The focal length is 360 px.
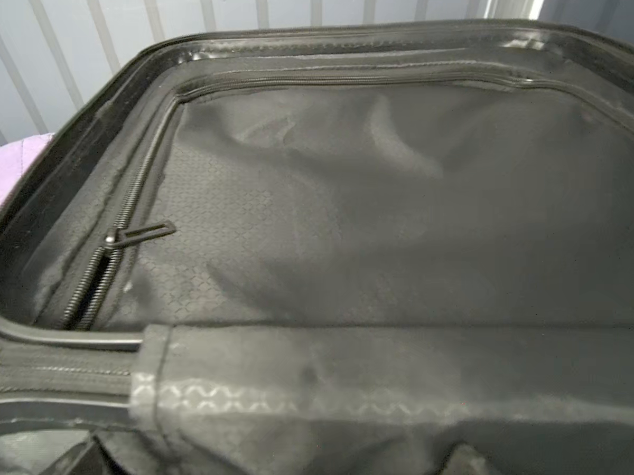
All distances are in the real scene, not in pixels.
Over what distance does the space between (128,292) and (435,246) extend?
138 mm

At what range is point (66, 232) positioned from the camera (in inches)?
6.15

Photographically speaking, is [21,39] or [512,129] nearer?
[512,129]

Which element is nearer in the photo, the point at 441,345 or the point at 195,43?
the point at 441,345

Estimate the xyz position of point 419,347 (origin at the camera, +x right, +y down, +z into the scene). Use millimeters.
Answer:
(29, 31, 108)

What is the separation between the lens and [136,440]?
0.308ft

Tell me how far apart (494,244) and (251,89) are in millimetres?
248

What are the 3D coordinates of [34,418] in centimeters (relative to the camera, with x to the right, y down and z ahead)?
(-8.4, 5.0, 9.3)

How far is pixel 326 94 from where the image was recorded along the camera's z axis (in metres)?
0.319

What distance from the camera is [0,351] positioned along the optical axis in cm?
9.6

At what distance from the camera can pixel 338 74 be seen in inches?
13.27

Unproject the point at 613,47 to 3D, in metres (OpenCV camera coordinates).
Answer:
(0.214, -0.129, 0.299)

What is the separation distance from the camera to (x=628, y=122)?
0.243 meters

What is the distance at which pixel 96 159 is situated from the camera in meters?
0.198

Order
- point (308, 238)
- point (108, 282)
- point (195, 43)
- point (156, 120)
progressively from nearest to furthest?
point (108, 282)
point (308, 238)
point (156, 120)
point (195, 43)

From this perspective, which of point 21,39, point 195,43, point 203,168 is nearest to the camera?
point 203,168

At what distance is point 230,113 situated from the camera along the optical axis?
28.8cm

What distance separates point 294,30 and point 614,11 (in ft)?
0.846

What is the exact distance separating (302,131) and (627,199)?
186 mm

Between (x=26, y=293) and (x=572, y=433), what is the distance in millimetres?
184

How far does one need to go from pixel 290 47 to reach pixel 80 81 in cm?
25.2

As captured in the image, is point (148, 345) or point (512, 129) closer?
point (148, 345)

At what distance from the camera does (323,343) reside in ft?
0.347
